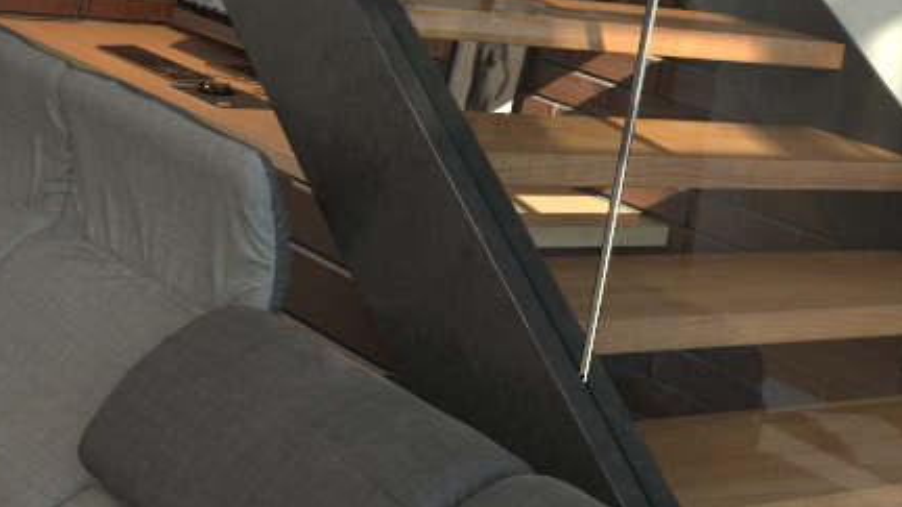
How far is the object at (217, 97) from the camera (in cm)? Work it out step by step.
Edges: (178, 86), (272, 108)
Actual size ≈ 23.7 cm
Apparent size = √((272 - 178)² + (108 - 86)²) = 97 px
Focal length ≈ 1850 px
Distance from the camera = focal length × actual size / apparent size = 1850 × 23.7 / 97 = 452.0 cm
